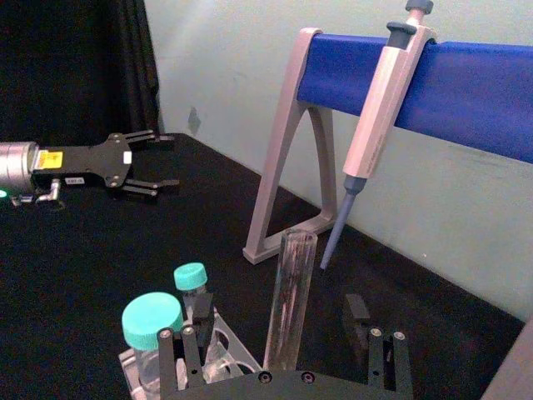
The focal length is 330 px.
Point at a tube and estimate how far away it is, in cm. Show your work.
Location: (292, 275)
Endpoints: (273, 299), (306, 304)
Size in pixels = sqrt((306 - 273)**2 + (304 - 299)**2) = 33 px
Physical size ~ 1.7 cm
Distance = focal length * physical size / size in pixels = 330 * 1.7 / 33 = 17.0 cm
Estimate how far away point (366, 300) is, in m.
0.374
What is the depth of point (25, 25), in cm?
73.4
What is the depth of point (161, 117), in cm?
99.1
